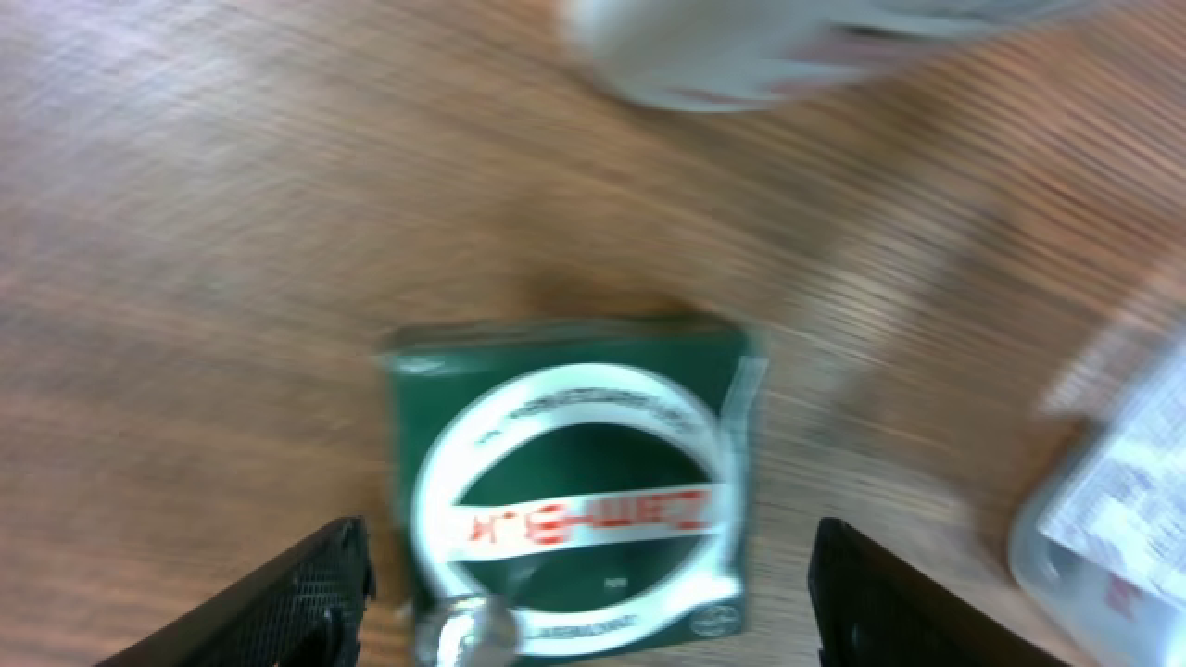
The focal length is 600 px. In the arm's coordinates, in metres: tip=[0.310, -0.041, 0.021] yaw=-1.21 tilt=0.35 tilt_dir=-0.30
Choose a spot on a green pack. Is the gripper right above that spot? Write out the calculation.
Green pack: at (569, 499)
Going straight down, the gripper lands at: (578, 519)
Offset right in the image: about -0.002 m
Offset up in the image: about 0.004 m
Image right, in the arm's axes = (cos(yaw), sin(yaw)) = (cos(-1.21), sin(-1.21)) = (0.353, -0.936)
Image up, in the arm's axes = (-sin(yaw), cos(yaw)) = (0.936, 0.353)
Move = offset right * image right + offset up * image up = -0.002 * (0.353, -0.936) + 0.004 * (0.936, 0.353) = (0.003, 0.003) m
New position = tip + move = (0.310, -0.041) + (0.003, 0.003) = (0.313, -0.038) m
Distance to move = sqrt(0.003^2 + 0.003^2) = 0.004 m
Lined up (within 0.02 m)? 0.004 < 0.02, so yes
